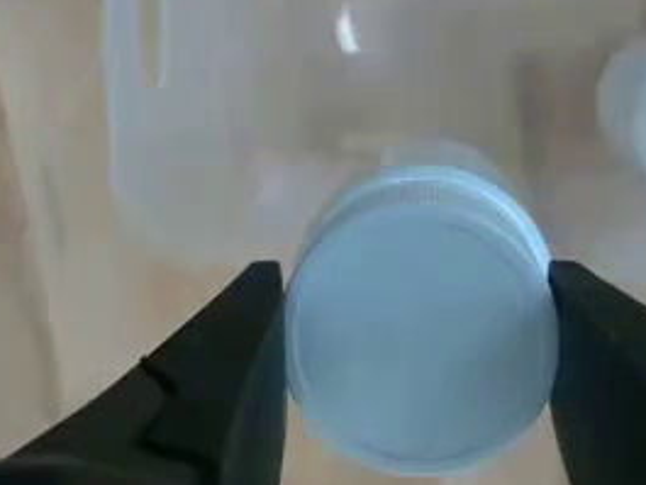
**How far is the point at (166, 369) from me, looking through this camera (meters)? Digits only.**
0.077

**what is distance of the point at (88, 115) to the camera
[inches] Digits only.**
11.0

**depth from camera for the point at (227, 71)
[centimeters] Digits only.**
26.7

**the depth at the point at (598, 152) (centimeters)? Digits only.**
25.4

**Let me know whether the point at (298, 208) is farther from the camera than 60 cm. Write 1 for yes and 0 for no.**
0

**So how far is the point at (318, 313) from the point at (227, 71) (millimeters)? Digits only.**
182

